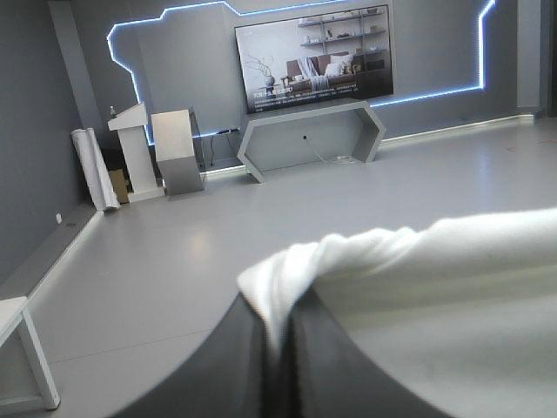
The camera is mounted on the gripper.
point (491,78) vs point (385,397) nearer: Point (385,397)
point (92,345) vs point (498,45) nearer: Point (92,345)
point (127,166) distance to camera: 558 centimetres
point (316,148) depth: 569 centimetres
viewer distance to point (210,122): 578 centimetres
